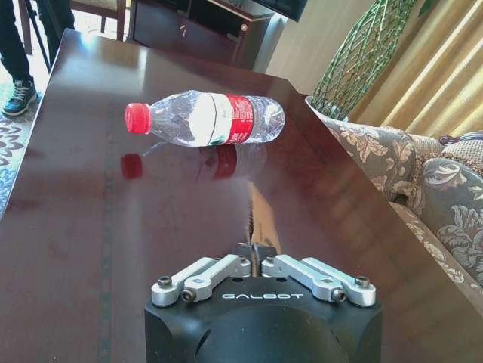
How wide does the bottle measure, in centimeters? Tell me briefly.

Probably around 6.2 cm.

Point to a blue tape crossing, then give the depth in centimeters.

The camera can't see the blue tape crossing from here.

